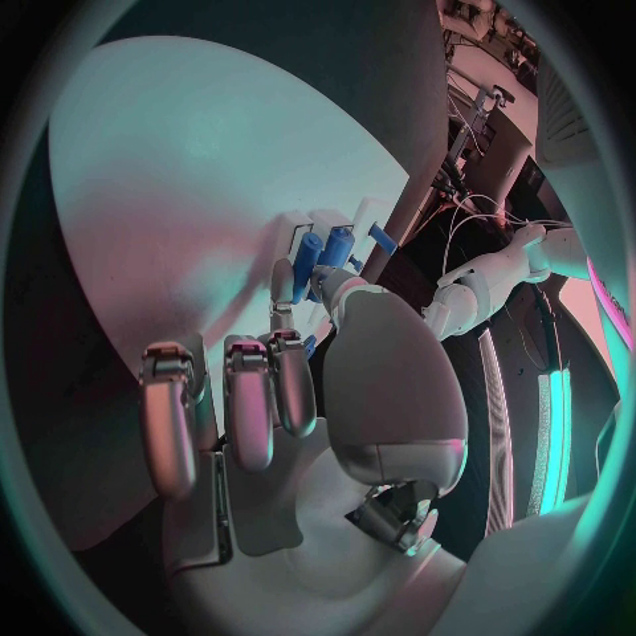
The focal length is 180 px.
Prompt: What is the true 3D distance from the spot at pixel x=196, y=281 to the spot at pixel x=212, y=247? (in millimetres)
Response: 18

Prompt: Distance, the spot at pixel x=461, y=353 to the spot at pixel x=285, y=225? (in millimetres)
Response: 2407

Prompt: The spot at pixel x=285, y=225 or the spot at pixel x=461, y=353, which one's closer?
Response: spot at pixel x=285, y=225

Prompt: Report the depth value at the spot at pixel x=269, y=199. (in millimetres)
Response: 91

